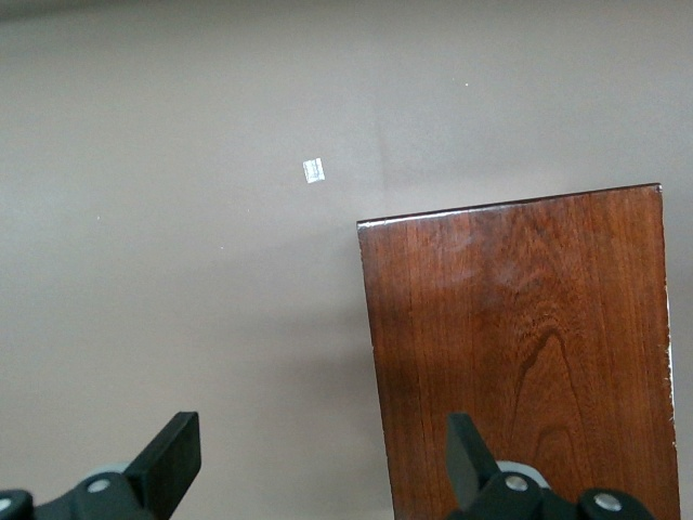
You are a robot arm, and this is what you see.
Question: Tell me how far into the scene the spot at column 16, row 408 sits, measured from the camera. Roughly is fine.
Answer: 25 inches, roughly.

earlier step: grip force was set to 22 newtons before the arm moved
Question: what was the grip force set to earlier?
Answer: 22 newtons

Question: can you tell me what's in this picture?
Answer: a glossy reddish-brown wooden panel and a small pale tag on a plain grey surface, with two dark gripper fingers at the bottom edge.

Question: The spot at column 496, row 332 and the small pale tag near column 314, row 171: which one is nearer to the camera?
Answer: The spot at column 496, row 332 is nearer.

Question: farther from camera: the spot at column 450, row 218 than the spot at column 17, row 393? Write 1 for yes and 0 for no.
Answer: 0

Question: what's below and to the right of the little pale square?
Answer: a reddish-brown wooden panel

